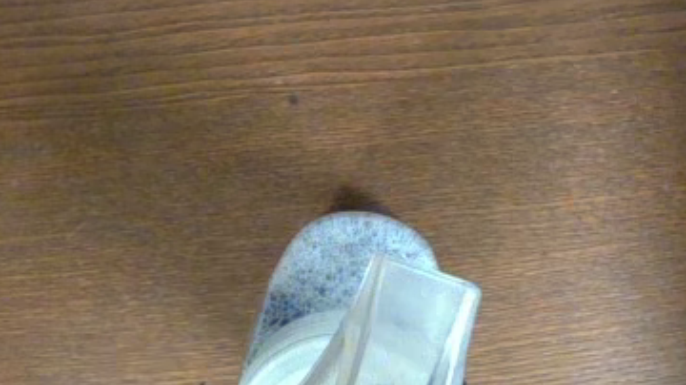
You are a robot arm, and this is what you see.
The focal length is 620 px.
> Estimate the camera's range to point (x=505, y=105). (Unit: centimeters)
23.6
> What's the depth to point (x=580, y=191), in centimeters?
23.4
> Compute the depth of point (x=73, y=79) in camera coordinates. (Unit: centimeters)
24.1
